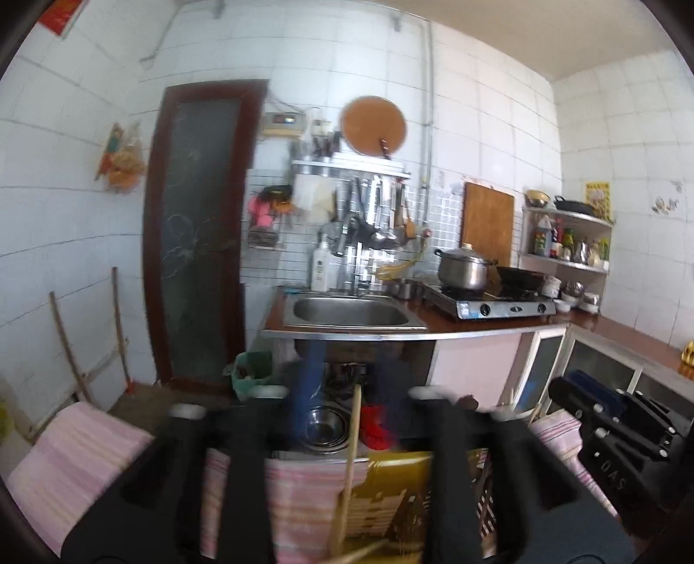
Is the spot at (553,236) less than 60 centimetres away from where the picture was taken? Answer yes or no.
no
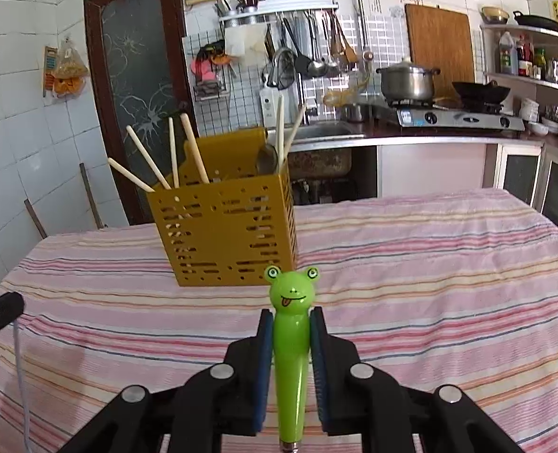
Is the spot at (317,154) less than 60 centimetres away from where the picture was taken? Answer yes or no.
no
